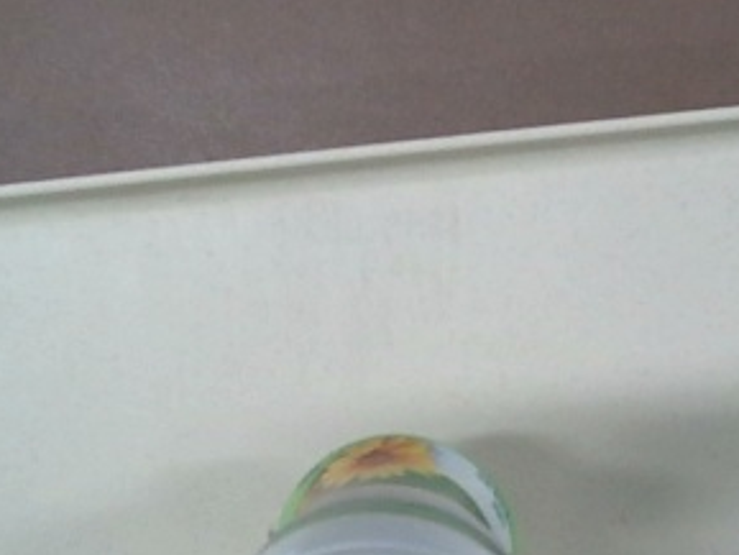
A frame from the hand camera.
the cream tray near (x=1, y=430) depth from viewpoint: 28.2 cm
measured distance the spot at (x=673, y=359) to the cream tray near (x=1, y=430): 18.8 cm
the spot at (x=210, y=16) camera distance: 27.7 cm
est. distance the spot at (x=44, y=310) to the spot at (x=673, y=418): 17.7 cm
